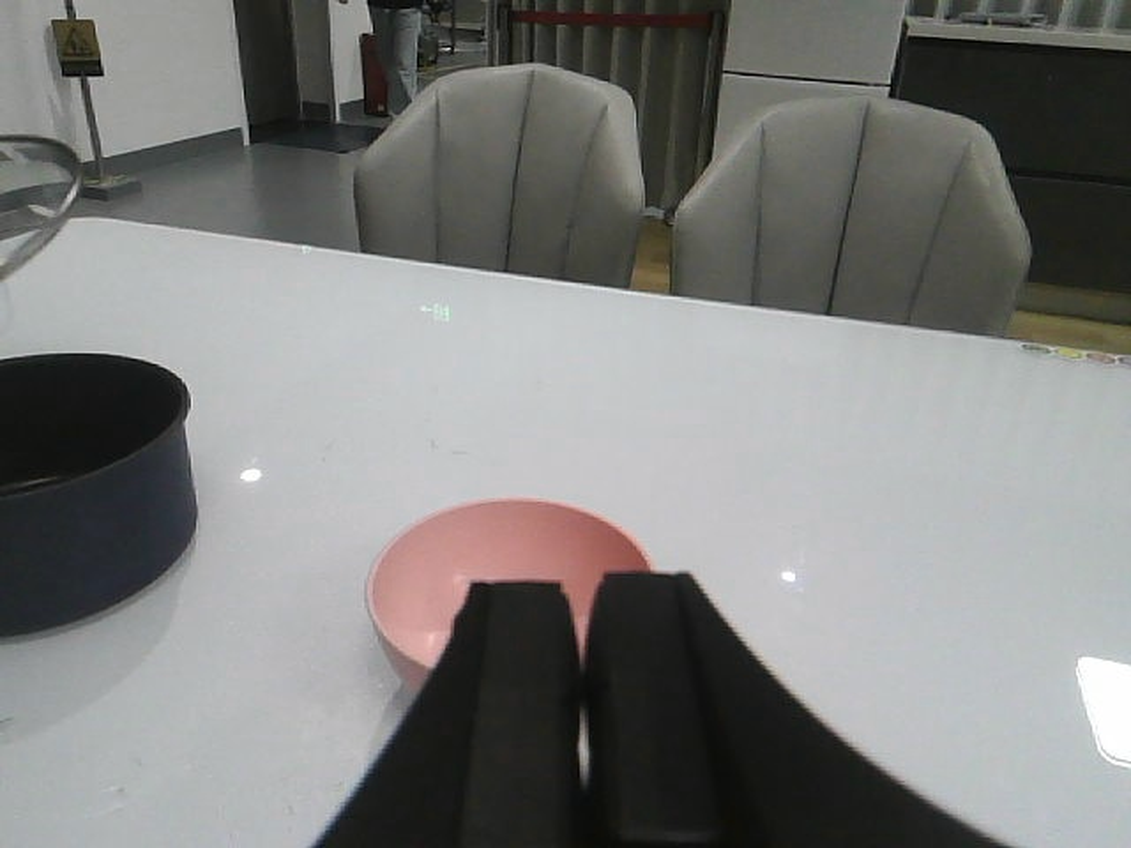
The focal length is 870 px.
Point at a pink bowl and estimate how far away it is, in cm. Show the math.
Location: (485, 539)
Endpoints: (370, 614), (639, 545)
Size in the image = sqrt((639 - 370)**2 + (614 - 545)**2) = 278 px
Physical size ~ 13.2 cm
Distance = focal length * physical size / size in the image = 870 * 13.2 / 278 = 41.3 cm
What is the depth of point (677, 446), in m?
0.637
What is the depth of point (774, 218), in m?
1.284
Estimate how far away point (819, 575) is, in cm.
51.0
